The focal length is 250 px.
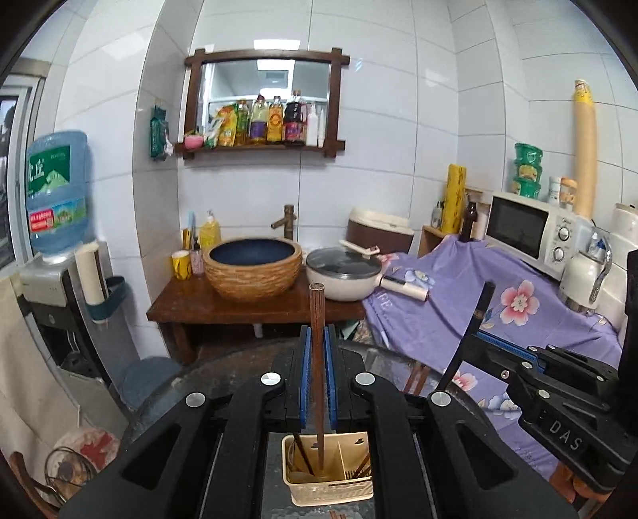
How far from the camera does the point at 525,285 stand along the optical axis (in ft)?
2.02

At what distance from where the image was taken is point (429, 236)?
1.25m

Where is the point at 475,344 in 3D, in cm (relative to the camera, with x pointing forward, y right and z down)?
(12.0, 9.4, 4.5)

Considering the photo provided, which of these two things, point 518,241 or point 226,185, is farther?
point 226,185

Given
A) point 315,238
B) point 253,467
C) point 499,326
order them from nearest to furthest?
point 253,467
point 499,326
point 315,238

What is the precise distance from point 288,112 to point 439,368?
1.12 m

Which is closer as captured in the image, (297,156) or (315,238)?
(297,156)

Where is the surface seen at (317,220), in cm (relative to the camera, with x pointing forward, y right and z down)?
(116.6, -0.6, -23.1)

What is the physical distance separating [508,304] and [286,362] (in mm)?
892

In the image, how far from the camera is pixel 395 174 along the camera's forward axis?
1.14m

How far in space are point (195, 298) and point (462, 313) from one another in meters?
0.98

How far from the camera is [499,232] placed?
831 millimetres

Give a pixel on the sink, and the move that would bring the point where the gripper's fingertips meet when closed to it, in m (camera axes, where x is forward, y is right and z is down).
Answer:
[252, 268], offset (0.622, -0.208, -0.034)

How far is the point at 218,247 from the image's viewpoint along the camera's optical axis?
0.95m

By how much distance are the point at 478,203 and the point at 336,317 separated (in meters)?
0.84

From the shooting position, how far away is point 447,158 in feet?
3.75

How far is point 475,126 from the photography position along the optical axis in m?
0.94

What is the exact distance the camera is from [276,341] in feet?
2.15
